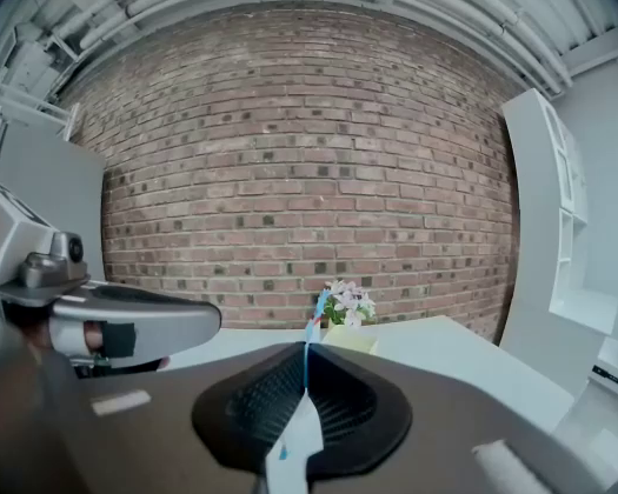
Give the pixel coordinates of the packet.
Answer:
[293,448]

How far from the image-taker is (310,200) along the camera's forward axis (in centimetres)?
61.0

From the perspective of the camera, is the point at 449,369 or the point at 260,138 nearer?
the point at 449,369

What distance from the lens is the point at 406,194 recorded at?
2.056 ft

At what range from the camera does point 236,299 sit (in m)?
0.620

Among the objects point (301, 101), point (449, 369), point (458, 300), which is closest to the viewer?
point (449, 369)

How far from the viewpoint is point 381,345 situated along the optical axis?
0.496 m

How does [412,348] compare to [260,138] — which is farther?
[260,138]

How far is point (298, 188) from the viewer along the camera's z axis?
1.984 feet

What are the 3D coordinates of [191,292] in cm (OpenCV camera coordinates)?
(-46.2, 17.3, 60.7)

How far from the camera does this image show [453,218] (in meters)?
0.645

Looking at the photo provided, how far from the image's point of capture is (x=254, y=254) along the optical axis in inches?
24.11

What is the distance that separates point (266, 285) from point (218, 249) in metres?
0.219

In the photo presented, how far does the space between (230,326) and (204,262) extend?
26.8 cm

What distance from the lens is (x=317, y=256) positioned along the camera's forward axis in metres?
0.626

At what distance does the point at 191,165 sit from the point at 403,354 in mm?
972

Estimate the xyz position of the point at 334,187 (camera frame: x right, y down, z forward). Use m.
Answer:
(0.091, -0.211, 0.611)

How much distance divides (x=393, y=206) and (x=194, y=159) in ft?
2.533
